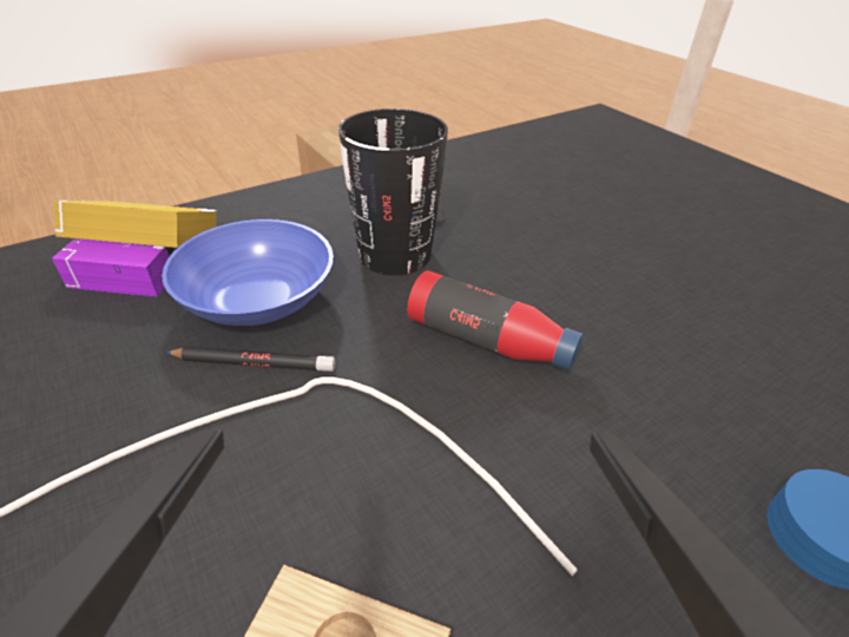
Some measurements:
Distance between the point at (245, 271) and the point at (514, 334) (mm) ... 261
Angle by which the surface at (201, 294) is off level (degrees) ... 39
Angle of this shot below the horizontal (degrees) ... 40
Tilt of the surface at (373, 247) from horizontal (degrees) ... 84
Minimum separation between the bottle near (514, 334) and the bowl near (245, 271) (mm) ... 71
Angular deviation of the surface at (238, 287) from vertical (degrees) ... 90
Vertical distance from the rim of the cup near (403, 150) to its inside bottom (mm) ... 123
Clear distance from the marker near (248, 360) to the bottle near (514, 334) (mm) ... 72
